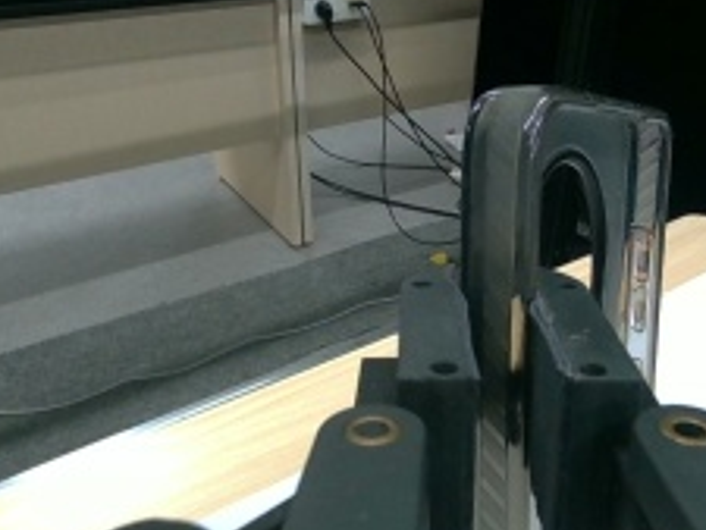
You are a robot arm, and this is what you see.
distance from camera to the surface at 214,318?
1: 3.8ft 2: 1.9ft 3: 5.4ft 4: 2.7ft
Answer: 3
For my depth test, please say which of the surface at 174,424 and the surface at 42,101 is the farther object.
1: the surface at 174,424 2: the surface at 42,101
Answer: 2
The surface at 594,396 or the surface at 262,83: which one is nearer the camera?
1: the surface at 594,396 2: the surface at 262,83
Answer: 1
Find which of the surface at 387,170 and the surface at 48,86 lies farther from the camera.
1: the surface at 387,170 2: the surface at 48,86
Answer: 1
